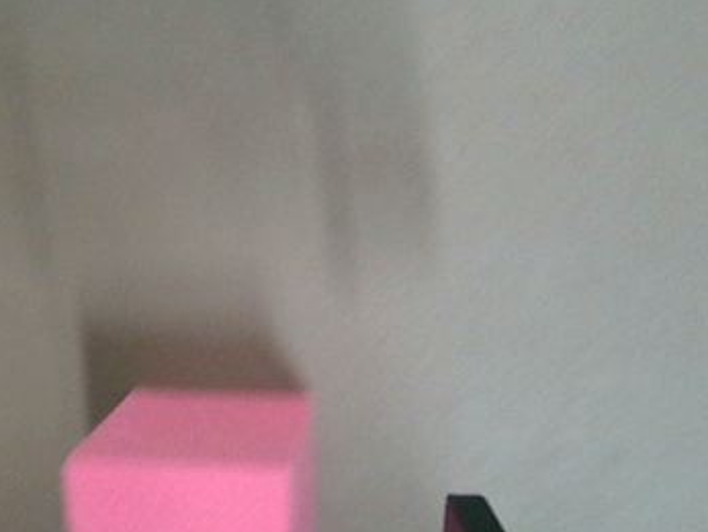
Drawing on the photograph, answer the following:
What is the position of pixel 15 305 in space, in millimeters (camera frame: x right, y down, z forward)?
(-113, 13, 255)

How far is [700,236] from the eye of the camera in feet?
0.811

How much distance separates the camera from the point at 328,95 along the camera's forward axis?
242mm

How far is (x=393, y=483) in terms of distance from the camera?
26.2cm

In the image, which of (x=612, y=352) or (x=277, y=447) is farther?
(x=612, y=352)

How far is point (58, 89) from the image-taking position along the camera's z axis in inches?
9.56

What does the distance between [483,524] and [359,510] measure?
5.11 inches

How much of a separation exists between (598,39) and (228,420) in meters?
0.154

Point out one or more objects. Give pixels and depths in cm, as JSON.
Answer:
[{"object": "red block", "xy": [191, 524], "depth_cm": 18.6}]

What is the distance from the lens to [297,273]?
0.251 m

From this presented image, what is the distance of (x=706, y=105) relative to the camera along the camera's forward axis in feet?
0.790

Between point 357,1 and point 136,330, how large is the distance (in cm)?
12.6

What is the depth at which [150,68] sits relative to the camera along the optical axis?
241mm

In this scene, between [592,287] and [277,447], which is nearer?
[277,447]

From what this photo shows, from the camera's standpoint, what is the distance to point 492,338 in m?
0.254

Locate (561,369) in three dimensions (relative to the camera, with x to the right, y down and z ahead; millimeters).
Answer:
(63, 32, 255)

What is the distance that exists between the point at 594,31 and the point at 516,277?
0.076 metres

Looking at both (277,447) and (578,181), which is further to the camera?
(578,181)
